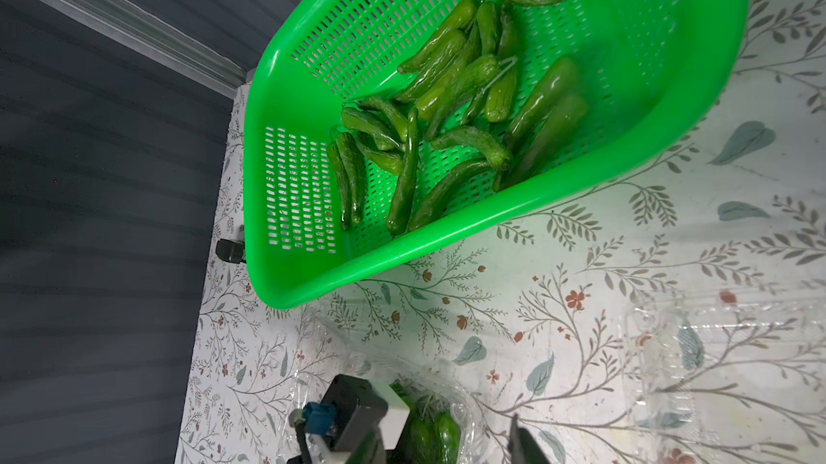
Question: To find the green basket at [650, 33] in a copy of this photo flipped top-to-bottom, should you look on the left or right?
Answer: right

Question: Which side of the photo is the green basket at [650, 33] not on, right or left?
Answer: left

